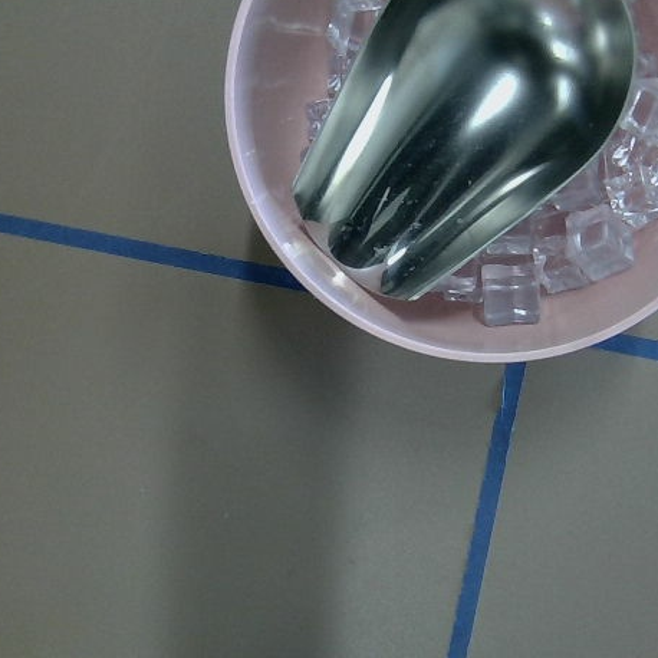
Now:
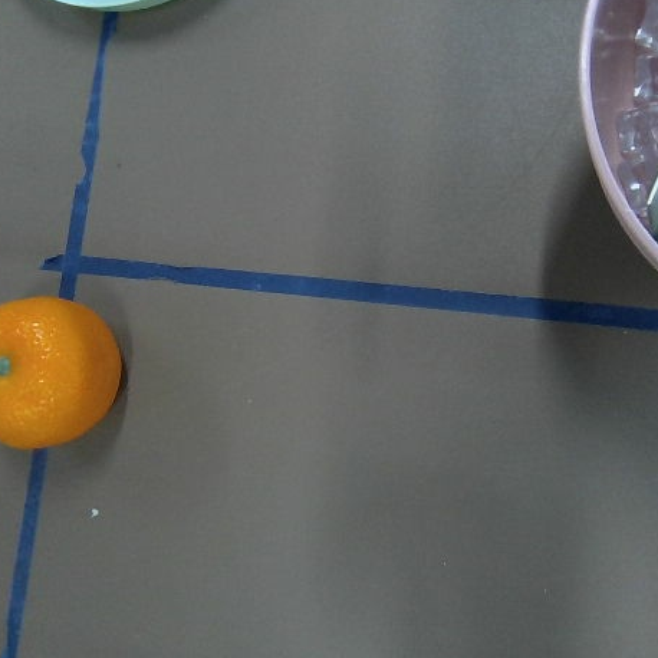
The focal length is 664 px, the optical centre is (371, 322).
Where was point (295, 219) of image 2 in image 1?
[22, 157]
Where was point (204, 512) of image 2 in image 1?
out of view
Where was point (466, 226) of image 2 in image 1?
[185, 185]
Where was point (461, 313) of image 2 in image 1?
[173, 267]
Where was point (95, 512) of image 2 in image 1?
out of view
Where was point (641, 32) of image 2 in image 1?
[332, 26]
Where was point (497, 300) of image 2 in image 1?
[207, 259]
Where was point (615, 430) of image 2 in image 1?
[296, 384]
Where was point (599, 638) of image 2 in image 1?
[264, 559]
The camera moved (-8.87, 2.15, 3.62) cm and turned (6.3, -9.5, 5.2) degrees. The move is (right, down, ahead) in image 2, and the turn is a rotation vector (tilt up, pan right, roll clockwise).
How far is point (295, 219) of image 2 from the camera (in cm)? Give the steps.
In image 1: (22, 157)
Lens distortion: small
With the camera's turn undone = (22, 157) rotated by (-6.3, 9.5, -5.2) degrees = (148, 266)
Shift in x = 148 - 295 = -147 px
Pixels from centre = 148 - 371 = -223 px
Depth = (focal length * move right - pixels from centre * move ahead) / shift = (664 * (-8.87) - (-223) * 3.62) / (-147) = (-5889.68 - (-807.26)) / (-147) = -5082.42 / (-147) = 34.6 cm
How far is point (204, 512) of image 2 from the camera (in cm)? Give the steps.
In image 1: out of view, so can't triangulate
Depth: about 34.1 cm
